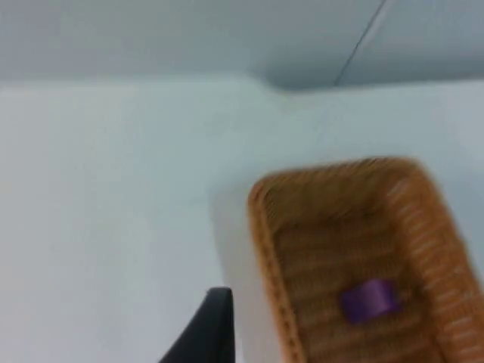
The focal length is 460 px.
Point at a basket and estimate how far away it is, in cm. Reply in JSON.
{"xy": [355, 257], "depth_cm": 48.3}
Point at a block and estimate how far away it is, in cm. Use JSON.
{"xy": [368, 300], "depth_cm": 44.5}
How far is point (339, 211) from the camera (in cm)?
50.5
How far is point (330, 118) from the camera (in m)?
0.562
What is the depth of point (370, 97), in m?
0.588
